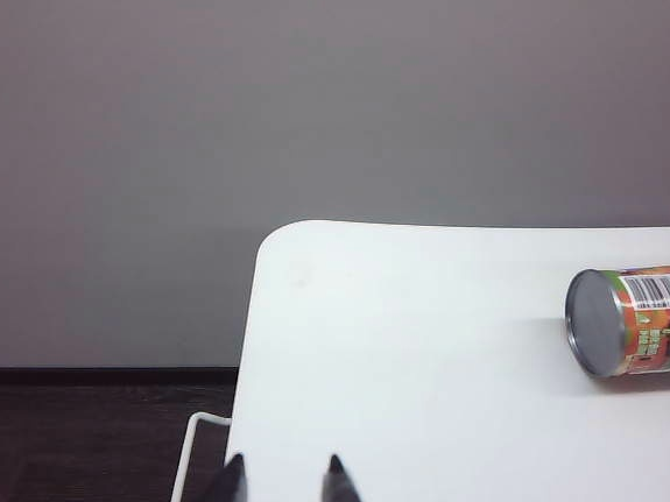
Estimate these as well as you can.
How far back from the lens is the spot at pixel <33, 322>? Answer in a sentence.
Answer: The spot at pixel <33, 322> is at a depth of 42.7 inches.
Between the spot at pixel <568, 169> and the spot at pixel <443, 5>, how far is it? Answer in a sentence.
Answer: The spot at pixel <443, 5> and the spot at pixel <568, 169> sit about 13.0 inches from each other.
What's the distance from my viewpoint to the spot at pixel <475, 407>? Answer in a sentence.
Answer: The photo places the spot at pixel <475, 407> at a depth of 13.0 inches.
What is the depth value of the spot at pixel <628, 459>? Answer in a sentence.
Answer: Seen from the camera, the spot at pixel <628, 459> lies at a depth of 11.8 inches.
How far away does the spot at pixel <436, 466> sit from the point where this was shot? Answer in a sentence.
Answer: The spot at pixel <436, 466> has a depth from the camera of 11.7 inches.
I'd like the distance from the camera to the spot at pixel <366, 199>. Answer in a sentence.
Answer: The estimated depth of the spot at pixel <366, 199> from the camera is 34.1 inches.
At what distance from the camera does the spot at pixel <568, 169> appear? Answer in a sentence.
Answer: The z-distance from the camera to the spot at pixel <568, 169> is 32.5 inches.
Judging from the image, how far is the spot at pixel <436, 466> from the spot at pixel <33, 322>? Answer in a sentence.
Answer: Measured point to point, the spot at pixel <436, 466> and the spot at pixel <33, 322> are 40.7 inches apart.
